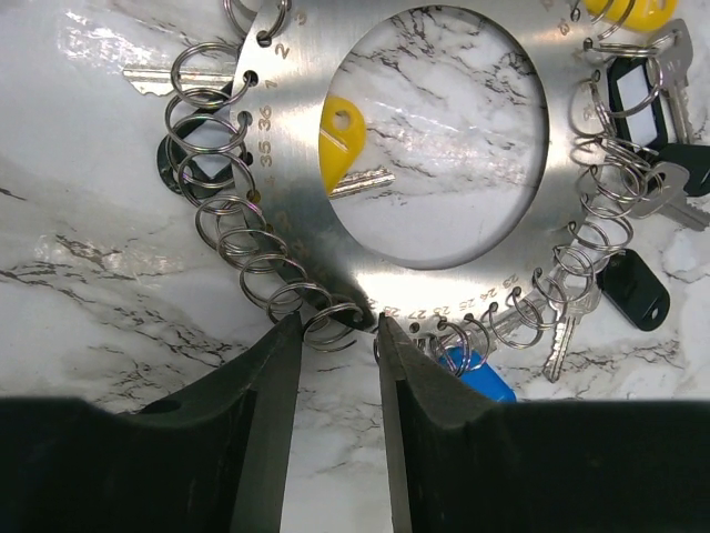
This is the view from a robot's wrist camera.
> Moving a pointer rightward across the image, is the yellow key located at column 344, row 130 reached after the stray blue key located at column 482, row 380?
no
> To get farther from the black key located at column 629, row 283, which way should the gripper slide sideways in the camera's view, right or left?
left
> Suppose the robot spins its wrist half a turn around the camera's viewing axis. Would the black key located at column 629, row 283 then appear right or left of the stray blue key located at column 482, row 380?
left
